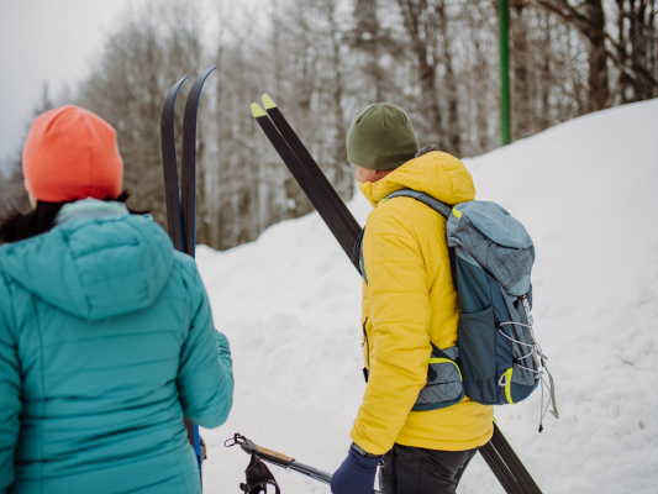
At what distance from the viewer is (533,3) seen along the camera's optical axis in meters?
7.71

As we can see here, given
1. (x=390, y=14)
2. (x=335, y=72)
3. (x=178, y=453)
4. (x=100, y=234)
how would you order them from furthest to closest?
(x=335, y=72) > (x=390, y=14) > (x=178, y=453) > (x=100, y=234)

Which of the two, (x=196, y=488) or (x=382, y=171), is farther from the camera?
(x=382, y=171)

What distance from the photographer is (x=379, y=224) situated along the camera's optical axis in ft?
4.61

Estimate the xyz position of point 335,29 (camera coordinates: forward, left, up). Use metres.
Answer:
(16.00, -0.24, 8.28)

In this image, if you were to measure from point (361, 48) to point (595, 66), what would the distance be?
921cm

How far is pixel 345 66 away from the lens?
16453mm

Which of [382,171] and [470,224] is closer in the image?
[470,224]

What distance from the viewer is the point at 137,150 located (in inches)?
733

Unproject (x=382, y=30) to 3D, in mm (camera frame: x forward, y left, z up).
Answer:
(14568, -1843, 7499)

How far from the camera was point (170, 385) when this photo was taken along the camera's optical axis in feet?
3.81

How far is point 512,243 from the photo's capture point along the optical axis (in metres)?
1.38

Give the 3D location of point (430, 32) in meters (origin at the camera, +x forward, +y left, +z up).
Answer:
(13.90, -3.35, 7.08)

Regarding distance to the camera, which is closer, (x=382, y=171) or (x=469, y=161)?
(x=382, y=171)

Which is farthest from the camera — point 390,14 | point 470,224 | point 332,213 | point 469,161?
point 390,14

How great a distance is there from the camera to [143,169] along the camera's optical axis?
18765mm

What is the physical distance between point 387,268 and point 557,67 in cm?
957

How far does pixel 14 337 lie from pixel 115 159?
527mm

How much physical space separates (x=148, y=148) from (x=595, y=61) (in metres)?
16.7

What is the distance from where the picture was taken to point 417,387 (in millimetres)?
1331

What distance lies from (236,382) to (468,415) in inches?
141

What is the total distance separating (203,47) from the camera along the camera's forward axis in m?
18.6

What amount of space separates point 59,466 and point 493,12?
1321 centimetres
